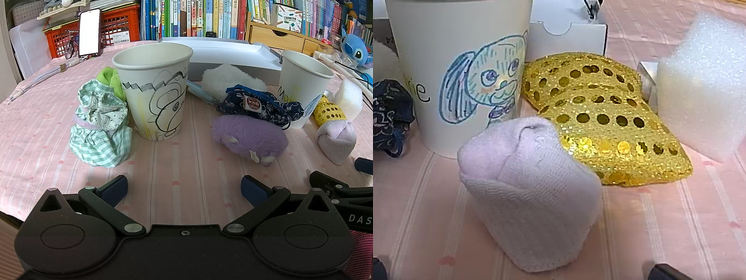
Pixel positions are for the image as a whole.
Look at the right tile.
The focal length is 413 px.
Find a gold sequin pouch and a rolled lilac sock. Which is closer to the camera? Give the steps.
Gold sequin pouch: pixel (608, 125), depth ≈ 18.7 cm
Rolled lilac sock: pixel (530, 193), depth ≈ 13.7 cm
Comparison: 13.7 < 18.7
Closer: rolled lilac sock
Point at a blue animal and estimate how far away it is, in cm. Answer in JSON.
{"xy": [466, 59], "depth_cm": 17.2}
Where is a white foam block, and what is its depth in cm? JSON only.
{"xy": [713, 88], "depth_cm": 18.3}
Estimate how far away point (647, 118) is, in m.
0.194
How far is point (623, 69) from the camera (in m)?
0.237
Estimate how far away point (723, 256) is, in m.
0.163
